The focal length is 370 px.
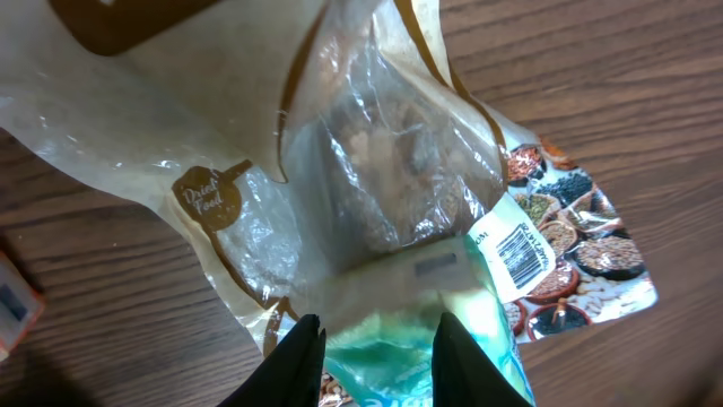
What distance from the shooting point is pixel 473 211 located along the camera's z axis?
11.6 centimetres

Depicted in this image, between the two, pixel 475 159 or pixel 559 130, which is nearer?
pixel 475 159

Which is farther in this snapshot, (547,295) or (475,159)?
(547,295)

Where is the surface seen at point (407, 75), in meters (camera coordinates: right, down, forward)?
(0.014, -0.039, 0.111)

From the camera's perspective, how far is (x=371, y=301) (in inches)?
4.05

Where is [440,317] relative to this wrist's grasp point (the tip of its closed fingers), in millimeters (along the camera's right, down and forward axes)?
(21, -4, 0)

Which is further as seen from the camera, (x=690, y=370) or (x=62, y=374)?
(x=690, y=370)

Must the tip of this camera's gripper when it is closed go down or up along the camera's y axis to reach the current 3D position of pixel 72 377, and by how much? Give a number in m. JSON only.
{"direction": "down", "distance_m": 0.034}

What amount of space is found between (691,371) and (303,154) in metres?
0.403

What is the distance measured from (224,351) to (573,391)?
0.839 feet

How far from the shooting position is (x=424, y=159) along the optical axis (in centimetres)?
11.3

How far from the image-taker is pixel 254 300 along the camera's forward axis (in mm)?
145

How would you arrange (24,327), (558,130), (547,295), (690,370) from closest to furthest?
(24,327) < (547,295) < (558,130) < (690,370)

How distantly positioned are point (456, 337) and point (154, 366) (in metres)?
0.134

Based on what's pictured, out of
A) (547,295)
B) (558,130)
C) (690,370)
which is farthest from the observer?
(690,370)

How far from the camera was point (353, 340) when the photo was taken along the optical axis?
99 millimetres

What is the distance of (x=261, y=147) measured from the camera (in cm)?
9.8

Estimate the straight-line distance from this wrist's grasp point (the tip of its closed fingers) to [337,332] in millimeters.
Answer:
8

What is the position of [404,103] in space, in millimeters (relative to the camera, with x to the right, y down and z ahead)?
(13, -31, 111)

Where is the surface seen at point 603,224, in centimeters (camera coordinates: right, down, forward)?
(8.2, 0.7, 12.4)

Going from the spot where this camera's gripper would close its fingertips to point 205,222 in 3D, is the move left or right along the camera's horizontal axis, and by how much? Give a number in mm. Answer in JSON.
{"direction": "left", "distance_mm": 53}

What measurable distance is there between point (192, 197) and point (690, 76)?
0.228m

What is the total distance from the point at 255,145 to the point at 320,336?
0.174 feet

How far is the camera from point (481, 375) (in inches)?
2.65

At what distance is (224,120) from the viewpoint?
9.1 centimetres

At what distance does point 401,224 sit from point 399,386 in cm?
4.6

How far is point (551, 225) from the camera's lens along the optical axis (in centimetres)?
12.5
